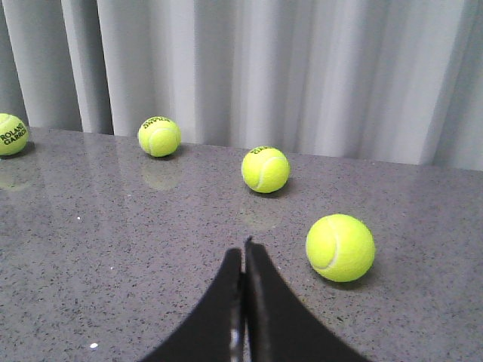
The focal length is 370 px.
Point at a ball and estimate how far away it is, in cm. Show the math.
Pixel: (339, 246)
Edges: (306, 248), (375, 248)
Apparent span = 375 − 306 = 69 px
True span ≈ 6.6 cm
Depth = focal length × true span ÷ apparent span = 370 × 6.6 ÷ 69 = 35.4 cm
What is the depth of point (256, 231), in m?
0.451
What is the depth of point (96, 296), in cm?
35.3
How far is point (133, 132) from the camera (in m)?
0.716
